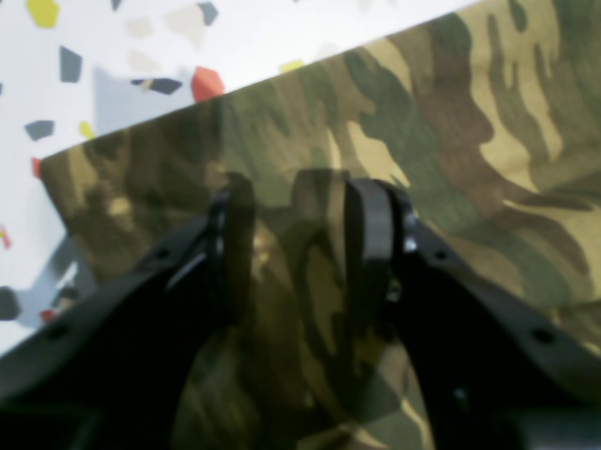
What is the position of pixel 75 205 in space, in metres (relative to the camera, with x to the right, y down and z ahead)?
(-0.081, -0.007, 0.123)

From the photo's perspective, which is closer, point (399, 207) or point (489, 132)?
point (399, 207)

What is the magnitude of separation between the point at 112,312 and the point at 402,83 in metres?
0.12

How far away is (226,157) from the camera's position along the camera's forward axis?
12.0 centimetres

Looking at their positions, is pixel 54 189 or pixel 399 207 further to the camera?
pixel 54 189

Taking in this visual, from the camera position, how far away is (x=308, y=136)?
0.411ft

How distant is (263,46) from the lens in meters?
0.12

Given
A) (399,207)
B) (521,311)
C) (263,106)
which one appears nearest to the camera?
(521,311)

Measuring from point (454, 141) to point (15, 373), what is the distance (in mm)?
143

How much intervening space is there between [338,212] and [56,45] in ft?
0.38

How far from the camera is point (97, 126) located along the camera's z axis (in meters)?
0.12

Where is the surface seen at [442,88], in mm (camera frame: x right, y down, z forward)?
(55, -53, 130)

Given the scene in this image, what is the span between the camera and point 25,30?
0.12 metres

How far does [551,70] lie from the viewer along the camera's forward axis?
0.427 ft

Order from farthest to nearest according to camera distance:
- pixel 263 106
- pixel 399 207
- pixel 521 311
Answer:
pixel 263 106, pixel 399 207, pixel 521 311

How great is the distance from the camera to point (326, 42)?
124mm

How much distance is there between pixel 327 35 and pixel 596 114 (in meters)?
0.11

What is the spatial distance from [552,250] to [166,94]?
156 millimetres

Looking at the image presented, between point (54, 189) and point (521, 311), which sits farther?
point (54, 189)

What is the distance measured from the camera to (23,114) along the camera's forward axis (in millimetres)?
124

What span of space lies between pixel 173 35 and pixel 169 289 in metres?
0.09

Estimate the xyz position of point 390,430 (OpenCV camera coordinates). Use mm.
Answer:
(34, 78, 126)

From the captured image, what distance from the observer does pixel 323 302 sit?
121 millimetres
